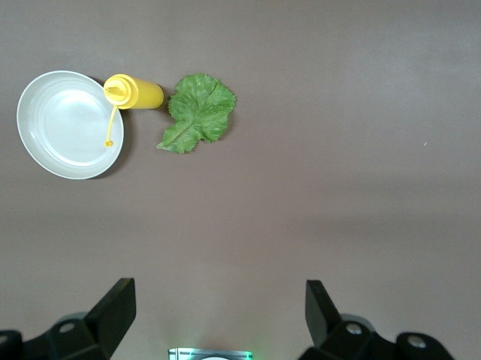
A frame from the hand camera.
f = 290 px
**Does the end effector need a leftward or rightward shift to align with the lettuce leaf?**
Left.

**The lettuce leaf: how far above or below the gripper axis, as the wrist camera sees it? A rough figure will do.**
15cm up.

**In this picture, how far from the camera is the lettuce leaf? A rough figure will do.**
53cm.

